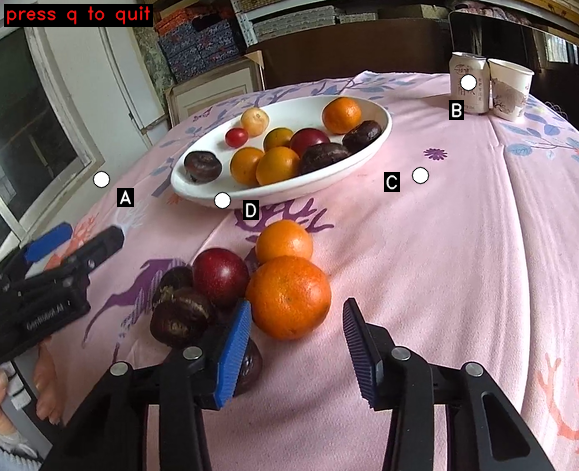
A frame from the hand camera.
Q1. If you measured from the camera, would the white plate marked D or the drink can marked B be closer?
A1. The white plate

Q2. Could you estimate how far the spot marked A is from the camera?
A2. Around 1046 millimetres

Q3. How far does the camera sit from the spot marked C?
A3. Around 205 millimetres

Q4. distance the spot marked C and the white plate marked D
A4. Around 173 millimetres

